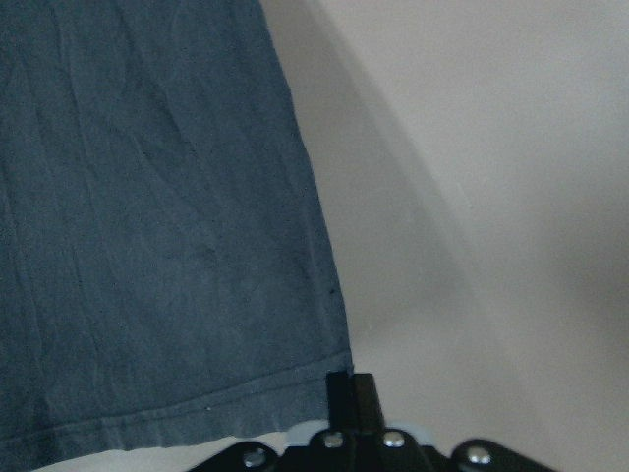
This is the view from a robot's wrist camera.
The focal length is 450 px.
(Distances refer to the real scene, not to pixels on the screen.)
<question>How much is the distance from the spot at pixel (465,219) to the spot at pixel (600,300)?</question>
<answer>Approximately 0.092 m.</answer>
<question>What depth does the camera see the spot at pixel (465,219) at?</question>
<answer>0.281 m.</answer>
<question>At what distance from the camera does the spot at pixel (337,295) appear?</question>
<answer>Around 0.240 m.</answer>
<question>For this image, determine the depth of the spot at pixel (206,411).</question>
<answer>0.250 m from the camera.</answer>
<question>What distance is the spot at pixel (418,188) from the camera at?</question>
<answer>It's roughly 0.284 m from the lens.</answer>
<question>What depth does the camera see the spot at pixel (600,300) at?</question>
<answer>It's about 0.271 m away.</answer>
